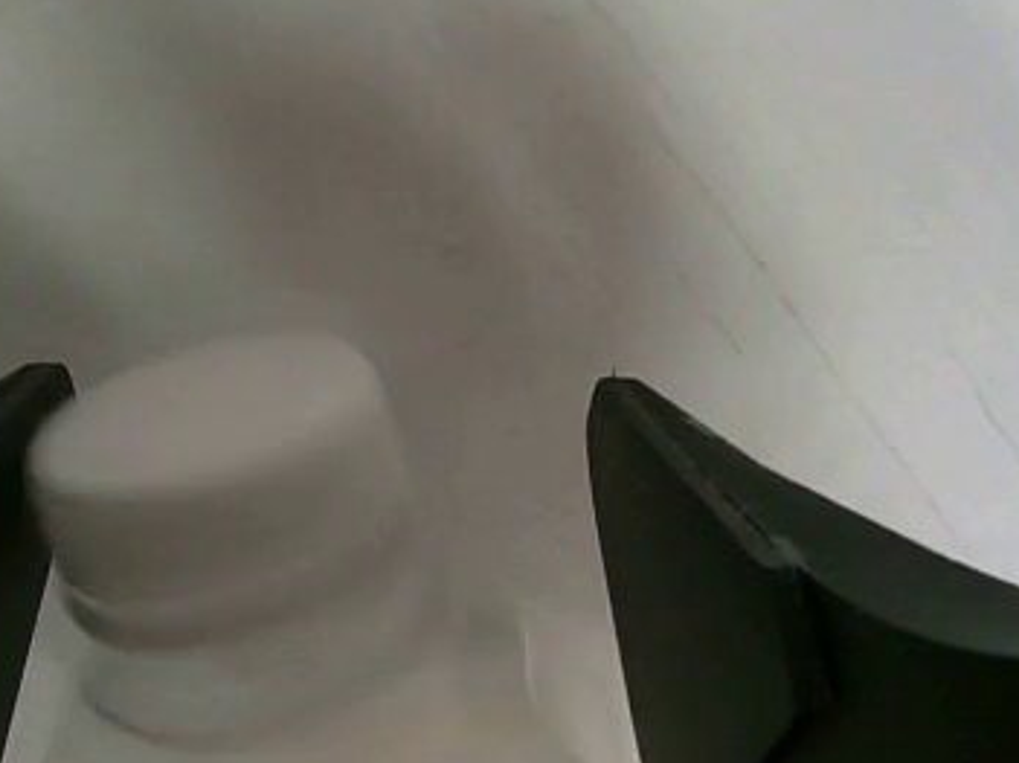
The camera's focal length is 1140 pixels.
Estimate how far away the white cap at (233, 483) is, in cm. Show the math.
Real size ≈ 4.7 cm
Edges: (53, 544), (394, 430)
Apparent size = sqrt((394 - 53)^2 + (544 - 430)^2) = 360 px
Depth = focal length * real size / apparent size = 1140 * 4.7 / 360 = 14.9 cm
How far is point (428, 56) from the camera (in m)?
0.138
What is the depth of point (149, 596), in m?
0.141
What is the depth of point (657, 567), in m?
0.116
